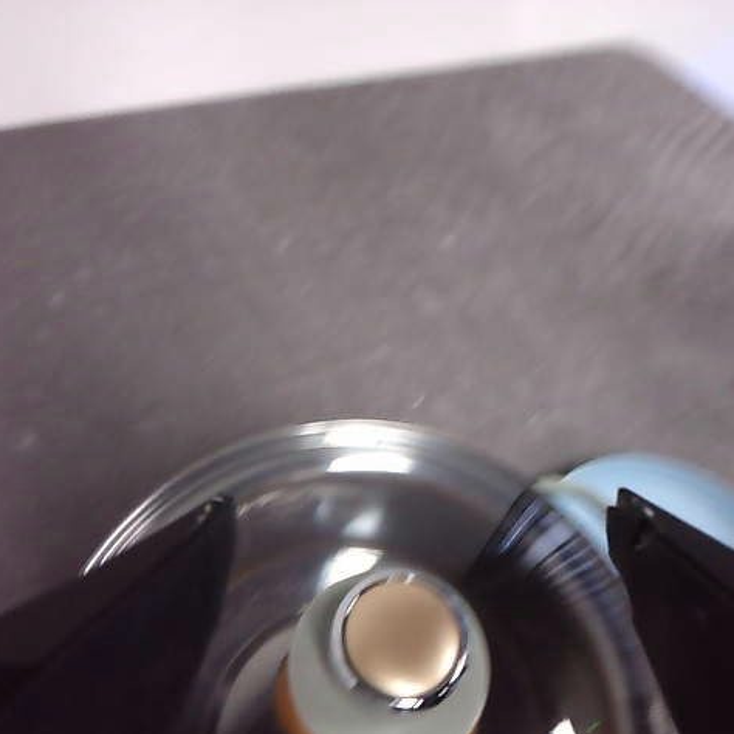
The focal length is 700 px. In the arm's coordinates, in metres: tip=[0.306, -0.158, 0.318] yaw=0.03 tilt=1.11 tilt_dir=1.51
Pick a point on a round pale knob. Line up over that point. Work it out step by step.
Round pale knob: at (403, 641)
Spot straight below the gripper: (357, 715)
Offset right in the picture ≈ 0.013 m
Offset up in the picture ≈ 0.020 m
Picture right, in the arm's axes = (cos(yaw), sin(yaw)) = (cos(0.03), sin(0.03)) = (1.000, 0.030)
Picture up, in the arm's axes = (-sin(yaw), cos(yaw)) = (-0.030, 1.000)
Move = offset right * picture right + offset up * picture up = 0.013 * (1.000, 0.030) + 0.020 * (-0.030, 1.000) = (0.012, 0.020) m
New position = tip + move = (0.306, -0.158) + (0.012, 0.020) = (0.318, -0.138) m
Distance to move = sqrt(0.012^2 + 0.020^2) = 0.023 m
Already lined up (within 0.02 m)? 0.023 >= 0.02, so no
